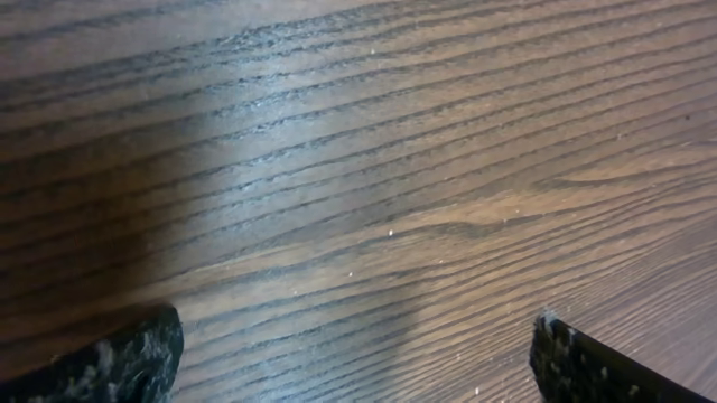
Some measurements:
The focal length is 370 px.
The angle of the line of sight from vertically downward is 28 degrees.
